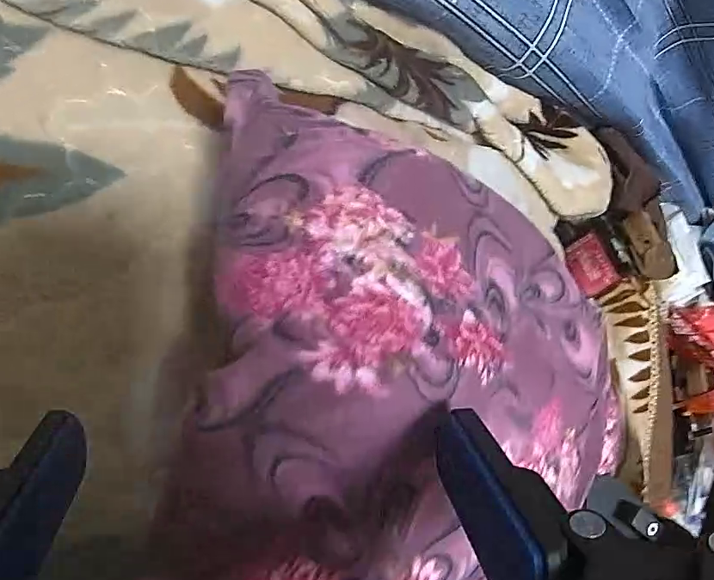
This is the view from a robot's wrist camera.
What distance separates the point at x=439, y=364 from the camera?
133 mm

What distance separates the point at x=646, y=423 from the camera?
451 mm

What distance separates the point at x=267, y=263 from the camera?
128 mm

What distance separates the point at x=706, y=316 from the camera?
548 mm

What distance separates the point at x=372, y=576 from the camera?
118 mm

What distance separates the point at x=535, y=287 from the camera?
169 mm

